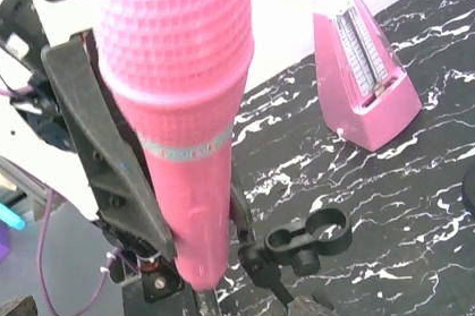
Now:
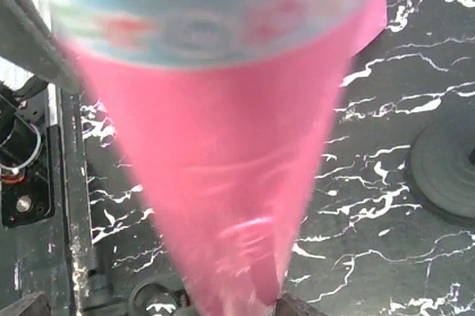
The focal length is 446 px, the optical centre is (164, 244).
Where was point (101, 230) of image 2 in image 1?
[223, 291]
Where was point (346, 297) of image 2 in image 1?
[437, 303]
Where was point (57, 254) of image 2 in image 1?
out of view
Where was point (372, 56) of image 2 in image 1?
[416, 128]
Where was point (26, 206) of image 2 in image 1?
[162, 284]
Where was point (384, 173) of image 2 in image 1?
[447, 206]
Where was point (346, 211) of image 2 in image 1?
[421, 239]
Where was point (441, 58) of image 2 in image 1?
[472, 118]
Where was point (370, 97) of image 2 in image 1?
[421, 157]
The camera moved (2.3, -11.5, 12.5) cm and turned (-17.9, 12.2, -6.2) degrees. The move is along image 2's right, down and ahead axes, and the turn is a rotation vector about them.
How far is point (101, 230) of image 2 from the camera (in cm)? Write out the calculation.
Same point in image 1: (223, 291)
Lens distortion: small
Corrected for the turn = (223, 291) rotated by (17.9, -12.2, 6.2) degrees = (129, 151)
Disparity in y = 151 - 230 = -79 px
Pixels from centre = 151 - 244 = -93 px
Depth = (focal length * move down - pixels from centre * move ahead) / disparity = (446 * (-11.5) - (-93) * 12.5) / (-79) = (-5129 - (-1162.5)) / (-79) = -3966.5 / (-79) = 50.2 cm
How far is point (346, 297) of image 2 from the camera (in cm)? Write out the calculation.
Same point in image 1: (437, 303)
Lens distortion: small
Corrected for the turn = (437, 303) rotated by (17.9, -12.2, 6.2) degrees = (320, 185)
Disparity in y = 185 - 297 = -112 px
Pixels from centre = 185 - 244 = -59 px
Depth = (focal length * move down - pixels from centre * move ahead) / disparity = (446 * (-11.5) - (-59) * 12.5) / (-112) = (-5129 - (-737.5)) / (-112) = -4391.5 / (-112) = 39.2 cm
